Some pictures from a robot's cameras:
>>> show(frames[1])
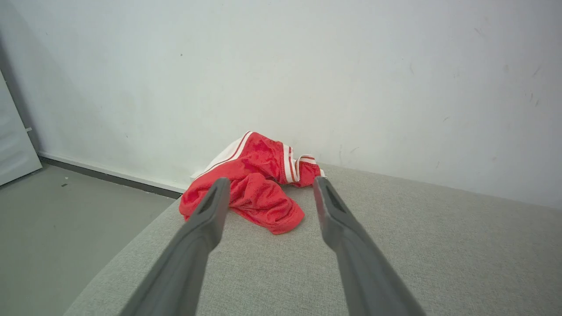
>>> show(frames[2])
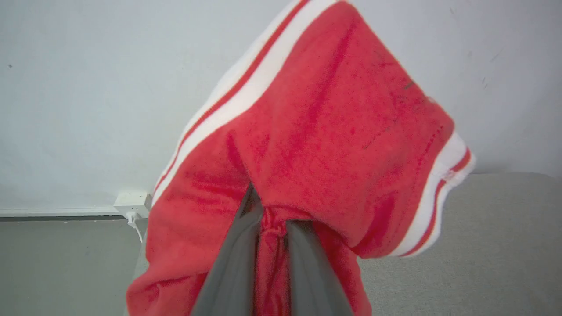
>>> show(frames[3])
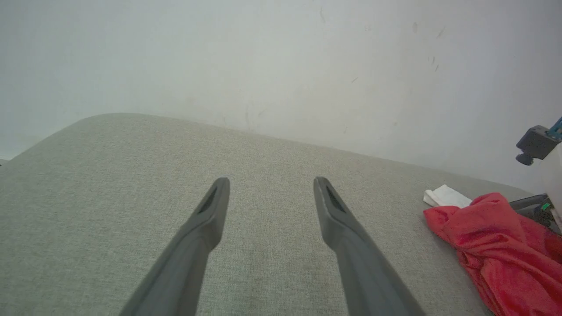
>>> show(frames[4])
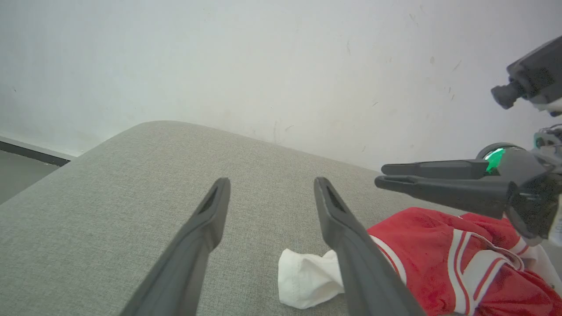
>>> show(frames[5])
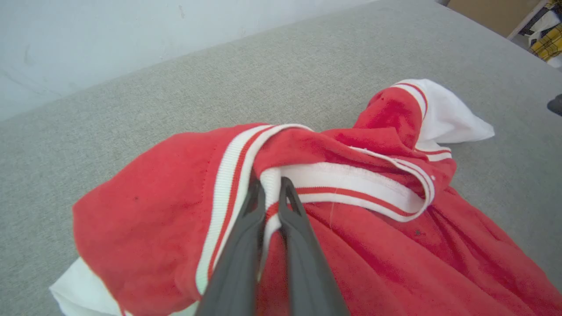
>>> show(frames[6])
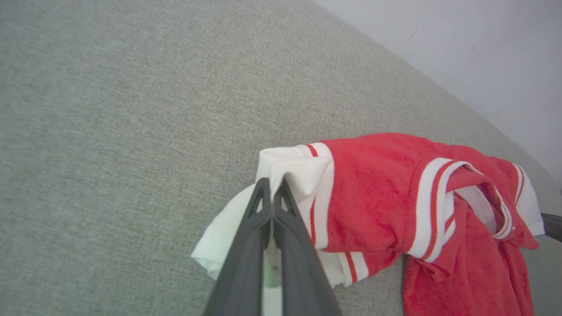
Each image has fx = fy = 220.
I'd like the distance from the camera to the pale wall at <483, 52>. roughly 444 mm
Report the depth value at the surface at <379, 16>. roughly 430 mm
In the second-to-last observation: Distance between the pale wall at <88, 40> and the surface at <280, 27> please roughly 289 mm
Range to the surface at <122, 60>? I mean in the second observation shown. roughly 387 mm
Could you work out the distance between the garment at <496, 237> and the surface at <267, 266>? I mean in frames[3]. roughly 220 mm
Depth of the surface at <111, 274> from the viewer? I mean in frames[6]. roughly 103 mm
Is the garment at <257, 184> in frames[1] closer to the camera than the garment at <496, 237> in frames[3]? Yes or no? no
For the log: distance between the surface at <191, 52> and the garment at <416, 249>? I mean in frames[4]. roughly 605 mm
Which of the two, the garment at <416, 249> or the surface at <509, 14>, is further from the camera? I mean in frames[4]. the surface at <509, 14>
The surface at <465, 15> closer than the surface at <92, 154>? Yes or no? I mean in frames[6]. no
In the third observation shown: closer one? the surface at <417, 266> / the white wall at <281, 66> the surface at <417, 266>
